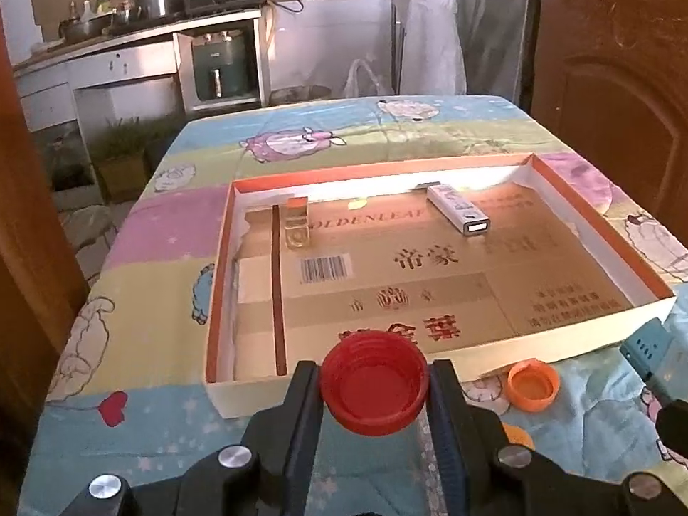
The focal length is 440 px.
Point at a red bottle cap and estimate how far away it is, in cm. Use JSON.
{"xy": [373, 392], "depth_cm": 11.5}
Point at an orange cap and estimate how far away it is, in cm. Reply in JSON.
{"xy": [531, 384], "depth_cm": 23.1}
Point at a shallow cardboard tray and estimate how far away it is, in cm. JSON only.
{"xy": [602, 332], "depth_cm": 24.3}
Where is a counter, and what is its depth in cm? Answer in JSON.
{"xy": [132, 45], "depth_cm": 135.8}
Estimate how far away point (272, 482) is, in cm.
7.1
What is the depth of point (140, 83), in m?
1.643
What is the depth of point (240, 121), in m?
0.622
